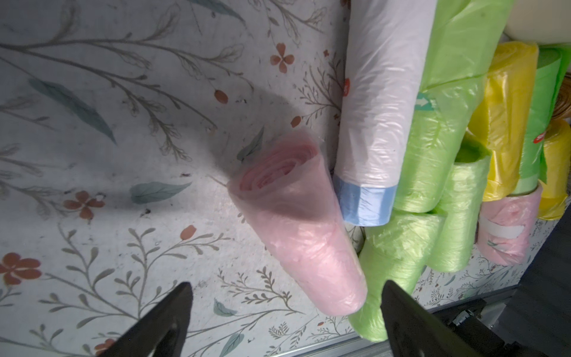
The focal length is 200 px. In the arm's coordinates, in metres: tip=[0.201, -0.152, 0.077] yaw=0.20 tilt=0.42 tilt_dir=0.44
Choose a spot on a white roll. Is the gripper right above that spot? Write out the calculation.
White roll: at (389, 25)
Where the gripper would land: (264, 249)
Gap right in the picture ≈ 0.064 m
Gap up in the picture ≈ 0.110 m
Picture right, in the arm's axes = (cos(yaw), sin(yaw)) = (cos(0.20), sin(0.20)) = (0.980, 0.199)
Picture up, in the arm's axes = (-sin(yaw), cos(yaw)) = (-0.199, 0.980)
Move = gap right × picture right + gap up × picture up = 0.064 × (0.980, 0.199) + 0.110 × (-0.199, 0.980) = (0.041, 0.121) m
Goal = tip + move = (0.201, -0.152) + (0.041, 0.121) = (0.242, -0.031) m
Distance to move = √(0.041² + 0.121²) = 0.128 m
Lined up (within 0.02 m)? 0.128 ≥ 0.02, so no
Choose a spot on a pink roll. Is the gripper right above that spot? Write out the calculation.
Pink roll: at (508, 216)
Where the gripper would land: (264, 249)
Gap right in the picture ≈ 0.306 m
Gap up in the picture ≈ -0.048 m (measured parallel to the ground, though from here the point appears above the landing spot)
Picture right, in the arm's axes = (cos(yaw), sin(yaw)) = (cos(0.20), sin(0.20)) = (0.980, 0.199)
Picture up, in the arm's axes = (-sin(yaw), cos(yaw)) = (-0.199, 0.980)
Move = gap right × picture right + gap up × picture up = 0.306 × (0.980, 0.199) + (-0.048) × (-0.199, 0.980) = (0.309, 0.014) m
Goal = tip + move = (0.201, -0.152) + (0.309, 0.014) = (0.510, -0.138) m
Distance to move = √(0.309² + 0.014²) = 0.309 m
Lined up (within 0.02 m)? 0.309 ≥ 0.02, so no
